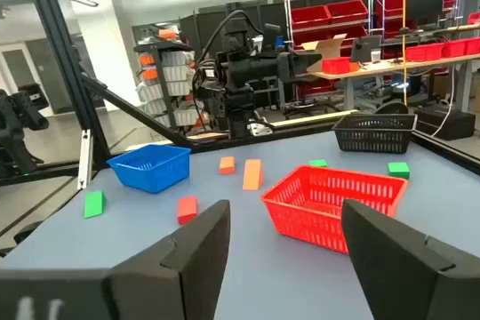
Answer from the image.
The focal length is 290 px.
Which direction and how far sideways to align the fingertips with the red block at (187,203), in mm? Left: 124 millimetres.
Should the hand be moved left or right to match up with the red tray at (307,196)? Right.
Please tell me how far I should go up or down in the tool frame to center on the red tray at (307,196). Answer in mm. Down: 145 millimetres.
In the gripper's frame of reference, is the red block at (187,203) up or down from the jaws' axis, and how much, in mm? Down: 168 millimetres.
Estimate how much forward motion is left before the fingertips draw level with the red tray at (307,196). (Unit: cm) 29.2 centimetres.
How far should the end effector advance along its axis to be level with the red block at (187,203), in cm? 31.2 centimetres.
